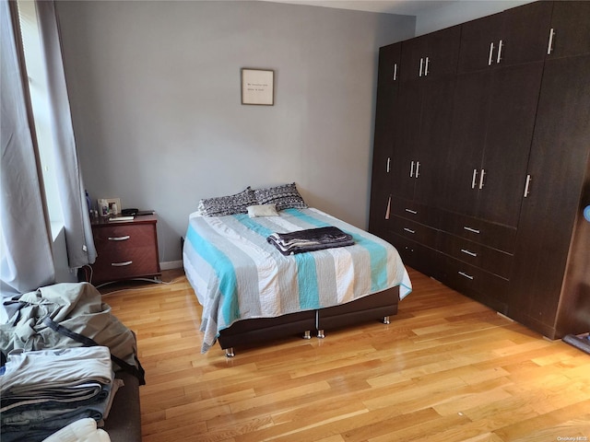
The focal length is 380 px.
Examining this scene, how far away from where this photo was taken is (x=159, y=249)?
3.84 meters

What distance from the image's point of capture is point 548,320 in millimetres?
2635

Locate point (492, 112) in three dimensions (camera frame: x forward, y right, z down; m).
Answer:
(2.94, 1.53, -0.84)

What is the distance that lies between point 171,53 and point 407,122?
2360mm

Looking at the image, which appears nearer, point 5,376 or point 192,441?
point 5,376

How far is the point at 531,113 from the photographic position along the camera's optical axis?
2650 millimetres

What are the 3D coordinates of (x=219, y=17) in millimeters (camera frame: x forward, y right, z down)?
(3553, -705, -1916)

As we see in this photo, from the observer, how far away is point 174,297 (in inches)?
128

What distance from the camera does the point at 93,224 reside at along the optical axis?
10.5 ft

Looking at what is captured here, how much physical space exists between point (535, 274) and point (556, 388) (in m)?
0.81

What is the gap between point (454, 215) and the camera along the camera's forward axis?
10.9 ft

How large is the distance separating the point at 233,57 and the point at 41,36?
1635 mm

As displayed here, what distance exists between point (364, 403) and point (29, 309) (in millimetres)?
1648

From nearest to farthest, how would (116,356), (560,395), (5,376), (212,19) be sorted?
1. (5,376)
2. (116,356)
3. (560,395)
4. (212,19)

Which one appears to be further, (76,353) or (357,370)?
(357,370)

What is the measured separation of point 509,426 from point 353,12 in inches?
151

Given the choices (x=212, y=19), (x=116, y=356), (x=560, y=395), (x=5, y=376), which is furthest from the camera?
(x=212, y=19)

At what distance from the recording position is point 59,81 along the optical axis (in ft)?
8.75

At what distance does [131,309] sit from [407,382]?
7.03 feet

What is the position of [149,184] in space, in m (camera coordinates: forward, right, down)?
(3.67, -1.41, -0.35)

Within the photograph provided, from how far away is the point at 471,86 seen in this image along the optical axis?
310 centimetres

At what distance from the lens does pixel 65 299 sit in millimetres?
1551

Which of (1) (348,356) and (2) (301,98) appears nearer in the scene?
(1) (348,356)
